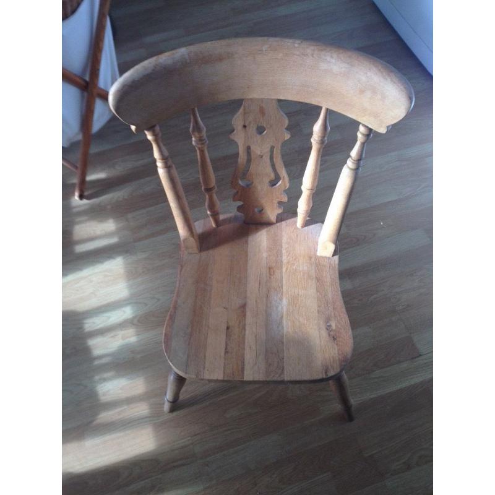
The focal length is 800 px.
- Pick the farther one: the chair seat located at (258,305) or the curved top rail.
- The chair seat, by depth.
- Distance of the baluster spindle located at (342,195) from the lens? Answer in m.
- Roughly 1.52 metres from the viewpoint.
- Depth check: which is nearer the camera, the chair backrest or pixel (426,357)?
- The chair backrest is nearer the lens.
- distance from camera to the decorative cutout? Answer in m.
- About 1.53 metres.
